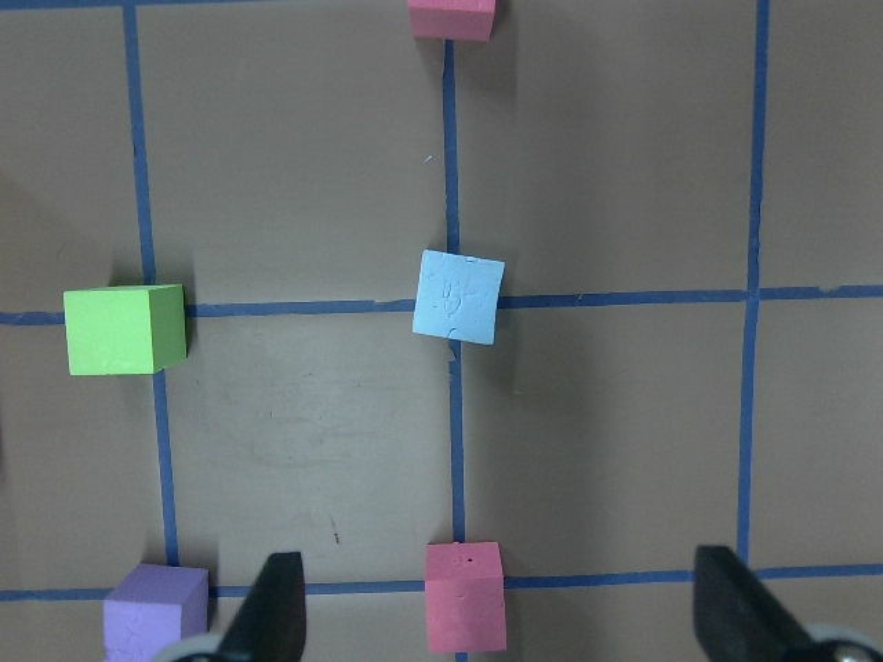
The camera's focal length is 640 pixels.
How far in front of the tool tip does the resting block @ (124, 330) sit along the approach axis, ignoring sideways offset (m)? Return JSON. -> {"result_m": 0.299}
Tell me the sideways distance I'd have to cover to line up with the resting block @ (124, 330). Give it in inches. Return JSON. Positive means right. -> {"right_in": -9.6}
